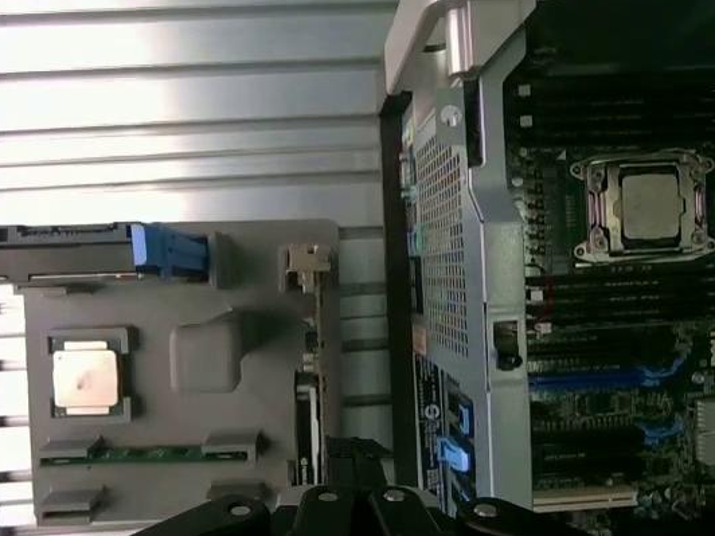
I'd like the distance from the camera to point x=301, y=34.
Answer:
about 37.6 cm
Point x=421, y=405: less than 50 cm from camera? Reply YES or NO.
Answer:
YES
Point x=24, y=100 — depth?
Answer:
about 36.3 cm
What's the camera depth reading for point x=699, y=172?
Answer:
about 37.6 cm
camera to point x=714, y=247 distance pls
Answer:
about 37.8 cm
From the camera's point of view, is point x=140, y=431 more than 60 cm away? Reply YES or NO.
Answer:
NO
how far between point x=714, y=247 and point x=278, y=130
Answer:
about 31.4 cm
